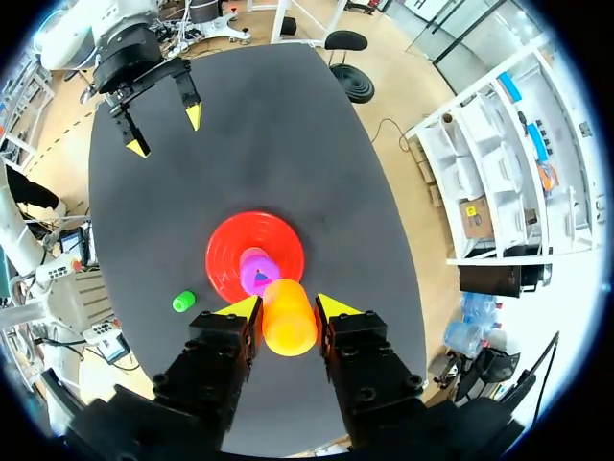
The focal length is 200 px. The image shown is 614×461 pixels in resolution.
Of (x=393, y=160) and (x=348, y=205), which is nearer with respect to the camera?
(x=348, y=205)

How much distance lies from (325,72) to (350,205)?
1.187 feet

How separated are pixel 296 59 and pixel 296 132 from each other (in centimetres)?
25.3

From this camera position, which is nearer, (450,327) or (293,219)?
(293,219)

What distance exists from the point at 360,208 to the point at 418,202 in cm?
118.2

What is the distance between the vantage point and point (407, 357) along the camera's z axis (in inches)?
14.77

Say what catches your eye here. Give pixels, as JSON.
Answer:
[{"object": "orange cylinder", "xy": [288, 315]}, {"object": "purple cylinder", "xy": [257, 274]}]

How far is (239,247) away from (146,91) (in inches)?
18.83

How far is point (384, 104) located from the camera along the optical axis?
1.338 metres

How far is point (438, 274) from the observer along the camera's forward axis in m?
1.261

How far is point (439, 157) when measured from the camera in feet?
3.876

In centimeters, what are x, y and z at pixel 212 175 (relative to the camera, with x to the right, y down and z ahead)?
(-15.4, -9.1, 34.8)

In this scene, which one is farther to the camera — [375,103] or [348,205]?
[375,103]

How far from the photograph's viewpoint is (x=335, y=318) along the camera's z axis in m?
0.096

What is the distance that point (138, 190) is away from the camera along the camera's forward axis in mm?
315

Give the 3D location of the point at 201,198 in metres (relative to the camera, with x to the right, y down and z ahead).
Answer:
(-0.170, -0.047, 0.341)

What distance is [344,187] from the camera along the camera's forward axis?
392mm

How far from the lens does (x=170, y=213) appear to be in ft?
1.070
